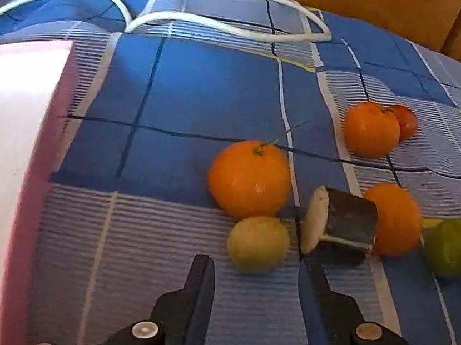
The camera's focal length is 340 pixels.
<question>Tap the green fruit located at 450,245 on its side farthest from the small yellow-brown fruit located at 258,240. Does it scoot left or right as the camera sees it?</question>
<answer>left</answer>
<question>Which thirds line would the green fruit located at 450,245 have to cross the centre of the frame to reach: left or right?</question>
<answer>left</answer>
